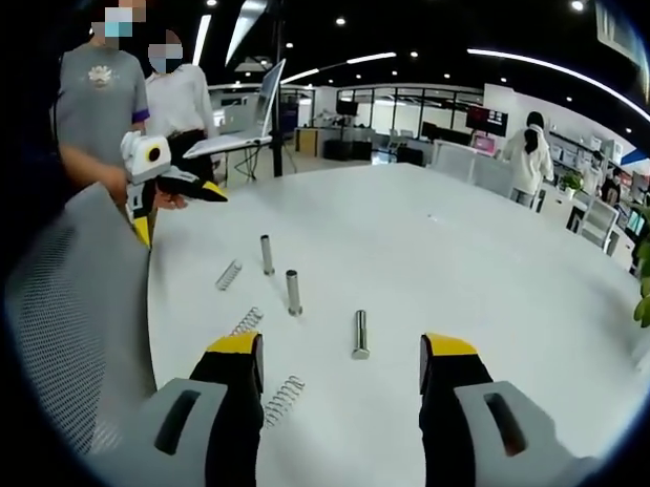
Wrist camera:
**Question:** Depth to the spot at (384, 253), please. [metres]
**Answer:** 0.363

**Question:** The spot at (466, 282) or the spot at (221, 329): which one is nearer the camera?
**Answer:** spot at (221, 329)

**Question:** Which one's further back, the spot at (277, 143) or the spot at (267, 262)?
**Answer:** spot at (277, 143)

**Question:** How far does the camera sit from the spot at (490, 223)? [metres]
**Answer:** 0.513

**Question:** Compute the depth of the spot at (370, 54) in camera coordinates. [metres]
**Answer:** 3.481

